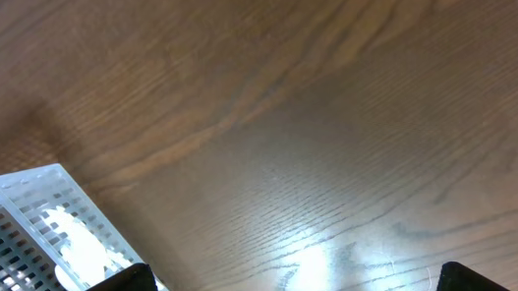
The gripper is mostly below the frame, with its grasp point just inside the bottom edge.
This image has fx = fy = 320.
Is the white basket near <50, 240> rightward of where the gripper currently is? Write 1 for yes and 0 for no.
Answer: 0
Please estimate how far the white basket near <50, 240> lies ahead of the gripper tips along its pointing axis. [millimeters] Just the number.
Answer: 180
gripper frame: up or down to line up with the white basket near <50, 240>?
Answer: down
